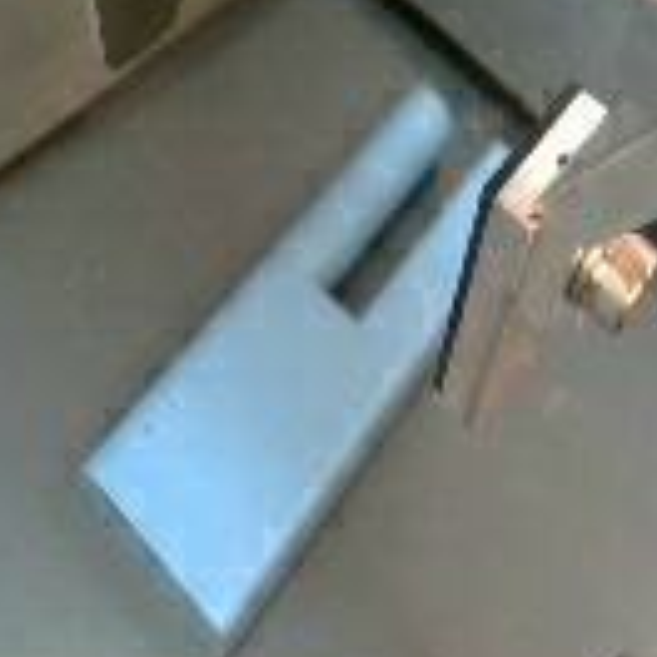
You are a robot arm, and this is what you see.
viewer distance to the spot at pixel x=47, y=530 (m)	0.205
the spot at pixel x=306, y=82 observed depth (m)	0.291
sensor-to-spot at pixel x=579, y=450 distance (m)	0.236
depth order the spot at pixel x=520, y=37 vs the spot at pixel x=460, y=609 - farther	spot at pixel x=520, y=37
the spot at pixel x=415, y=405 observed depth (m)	0.236
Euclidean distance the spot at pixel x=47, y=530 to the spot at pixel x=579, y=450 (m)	0.154
